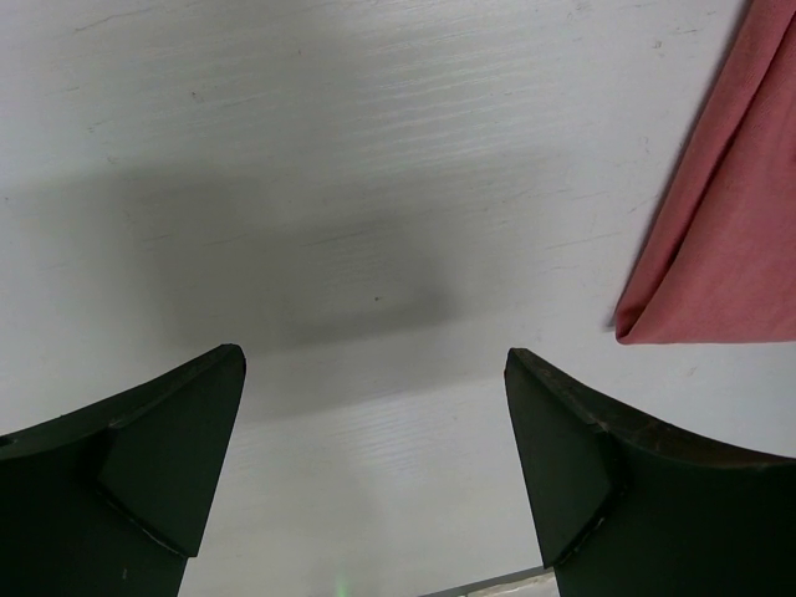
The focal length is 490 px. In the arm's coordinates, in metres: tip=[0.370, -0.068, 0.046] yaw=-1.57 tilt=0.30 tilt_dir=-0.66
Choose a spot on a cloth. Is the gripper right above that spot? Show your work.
Cloth: at (714, 274)
Where the gripper would land: (356, 294)
Offset right in the picture: about 0.128 m
Offset up in the picture: about 0.006 m
Picture right, in the arm's axes = (cos(yaw), sin(yaw)) = (cos(-1.57), sin(-1.57)) = (0.001, -1.000)
Picture up, in the arm's axes = (-sin(yaw), cos(yaw)) = (1.000, 0.001)
Move = offset right * picture right + offset up * picture up = 0.128 * (0.001, -1.000) + 0.006 * (1.000, 0.001) = (0.006, -0.128) m
Goal = tip + move = (0.370, -0.068) + (0.006, -0.128) = (0.376, -0.196) m
Distance to move = sqrt(0.006^2 + (-0.128)^2) = 0.128 m
Lined up (within 0.02 m)? 0.128 >= 0.02, so no
